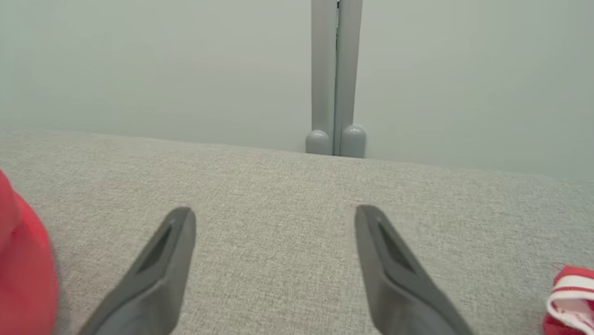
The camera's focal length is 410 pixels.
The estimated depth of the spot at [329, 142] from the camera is 26 inches.
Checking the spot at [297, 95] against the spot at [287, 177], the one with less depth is the spot at [287, 177].
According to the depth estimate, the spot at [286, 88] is 25 inches from the camera.
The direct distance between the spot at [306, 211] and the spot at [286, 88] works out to 15 inches.
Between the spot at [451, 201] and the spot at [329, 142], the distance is 15 inches.
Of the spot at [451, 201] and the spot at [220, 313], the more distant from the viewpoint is the spot at [451, 201].
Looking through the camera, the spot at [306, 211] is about 11 inches away.
